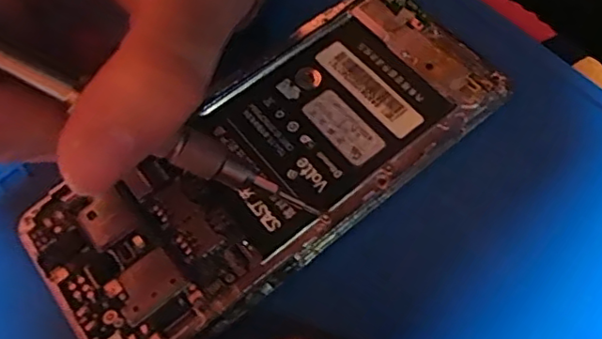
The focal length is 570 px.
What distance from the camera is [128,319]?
0.547 ft

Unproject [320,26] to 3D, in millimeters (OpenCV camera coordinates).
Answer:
(9, -50, 204)

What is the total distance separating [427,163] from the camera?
0.556 feet

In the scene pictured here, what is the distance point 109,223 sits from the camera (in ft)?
0.598

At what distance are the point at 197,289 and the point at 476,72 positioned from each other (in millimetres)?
107

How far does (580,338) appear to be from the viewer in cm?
13.7

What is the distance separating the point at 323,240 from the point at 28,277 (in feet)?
0.291

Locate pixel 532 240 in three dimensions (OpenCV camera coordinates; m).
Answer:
(0.067, 0.021, 0.154)

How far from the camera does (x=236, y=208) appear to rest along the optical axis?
176 millimetres

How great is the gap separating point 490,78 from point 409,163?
42mm

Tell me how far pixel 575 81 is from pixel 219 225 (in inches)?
4.69

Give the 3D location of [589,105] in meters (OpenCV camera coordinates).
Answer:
(0.091, -0.020, 0.165)

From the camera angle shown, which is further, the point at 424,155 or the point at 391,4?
the point at 391,4

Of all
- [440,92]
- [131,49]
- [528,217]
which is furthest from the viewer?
[440,92]

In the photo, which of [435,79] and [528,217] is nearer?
[528,217]

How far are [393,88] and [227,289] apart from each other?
7.9 centimetres

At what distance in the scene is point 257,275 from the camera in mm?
164

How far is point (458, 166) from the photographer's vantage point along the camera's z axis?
170 millimetres

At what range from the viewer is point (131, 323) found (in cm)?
16.6

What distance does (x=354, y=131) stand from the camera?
0.181 meters

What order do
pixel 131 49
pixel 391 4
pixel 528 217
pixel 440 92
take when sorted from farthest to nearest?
pixel 391 4, pixel 440 92, pixel 528 217, pixel 131 49

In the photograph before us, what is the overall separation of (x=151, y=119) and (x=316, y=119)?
2.73 inches

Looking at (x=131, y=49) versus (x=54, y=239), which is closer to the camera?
(x=131, y=49)
